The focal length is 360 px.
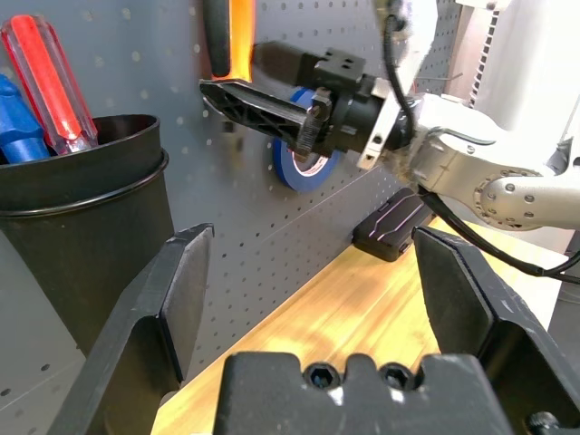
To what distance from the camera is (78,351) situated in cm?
27.6

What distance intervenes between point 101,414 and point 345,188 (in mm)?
482

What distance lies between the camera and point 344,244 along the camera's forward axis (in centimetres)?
58.2

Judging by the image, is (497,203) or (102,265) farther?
(497,203)

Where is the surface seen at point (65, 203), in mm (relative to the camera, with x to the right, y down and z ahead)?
(-85, -5, 135)

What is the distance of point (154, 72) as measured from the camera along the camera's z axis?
24.7 cm

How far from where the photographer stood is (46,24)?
174mm

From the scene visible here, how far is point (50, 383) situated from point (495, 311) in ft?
1.02

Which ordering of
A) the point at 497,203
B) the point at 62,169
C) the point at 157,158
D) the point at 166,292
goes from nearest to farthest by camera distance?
the point at 166,292 → the point at 62,169 → the point at 157,158 → the point at 497,203

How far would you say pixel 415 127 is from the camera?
0.24 metres

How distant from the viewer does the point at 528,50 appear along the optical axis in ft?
2.70

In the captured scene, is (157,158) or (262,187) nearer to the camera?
(157,158)

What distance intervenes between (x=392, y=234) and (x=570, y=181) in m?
0.37

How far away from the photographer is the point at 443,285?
0.10 meters

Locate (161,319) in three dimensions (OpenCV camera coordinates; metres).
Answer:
(-0.029, 0.024, 0.082)

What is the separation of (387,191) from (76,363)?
537mm

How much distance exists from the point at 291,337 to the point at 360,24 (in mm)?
386

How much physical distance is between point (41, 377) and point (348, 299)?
0.36m

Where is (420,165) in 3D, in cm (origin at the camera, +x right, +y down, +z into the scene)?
(9.4, -3.7, 25.3)

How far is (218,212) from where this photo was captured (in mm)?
341

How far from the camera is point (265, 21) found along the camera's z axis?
12.03 inches

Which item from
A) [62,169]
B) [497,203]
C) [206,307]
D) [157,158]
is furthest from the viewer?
[206,307]
